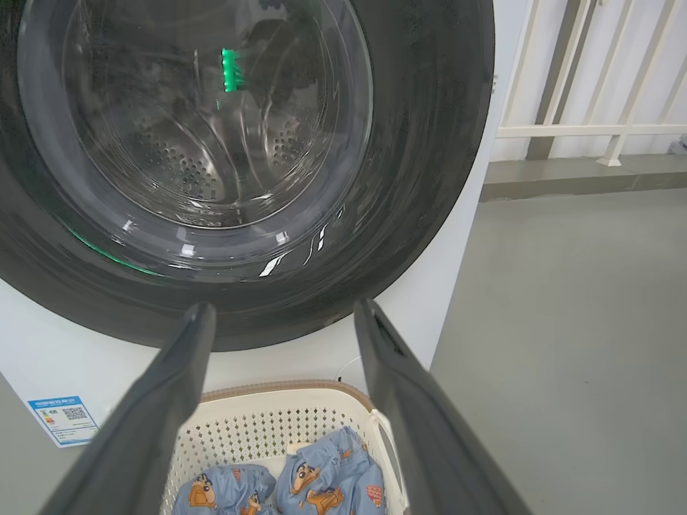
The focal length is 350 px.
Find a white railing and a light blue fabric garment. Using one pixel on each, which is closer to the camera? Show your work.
White railing: at (659, 84), depth ≈ 124.0 cm
Light blue fabric garment: at (230, 491), depth ≈ 43.0 cm
Depths: 43.0 < 124.0
Closer to the camera: light blue fabric garment
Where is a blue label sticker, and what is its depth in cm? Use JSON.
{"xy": [61, 412], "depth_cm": 45.6}
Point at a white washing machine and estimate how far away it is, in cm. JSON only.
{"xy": [141, 158], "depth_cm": 35.9}
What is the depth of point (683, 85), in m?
1.237
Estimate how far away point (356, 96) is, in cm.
32.4
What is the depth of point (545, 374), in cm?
61.3
